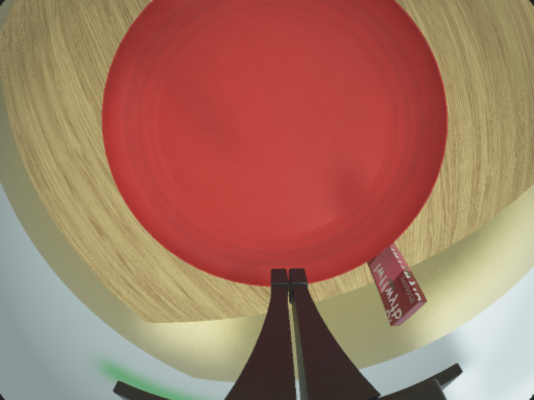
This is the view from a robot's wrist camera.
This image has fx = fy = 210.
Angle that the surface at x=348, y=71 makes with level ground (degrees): 0
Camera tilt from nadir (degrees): 28
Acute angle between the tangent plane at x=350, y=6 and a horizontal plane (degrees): 28
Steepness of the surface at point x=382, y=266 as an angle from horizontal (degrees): 90
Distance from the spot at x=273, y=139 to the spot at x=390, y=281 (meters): 0.16
